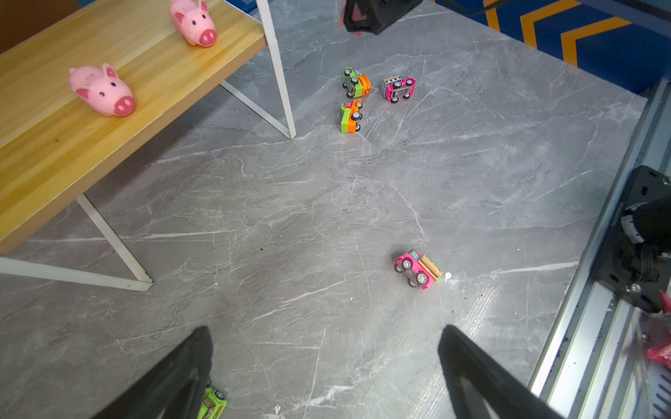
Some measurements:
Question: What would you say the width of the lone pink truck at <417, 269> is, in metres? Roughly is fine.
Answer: 0.05 metres.

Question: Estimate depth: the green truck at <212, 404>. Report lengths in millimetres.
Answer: 243 millimetres.

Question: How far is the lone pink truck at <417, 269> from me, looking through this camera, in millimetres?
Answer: 283 millimetres.

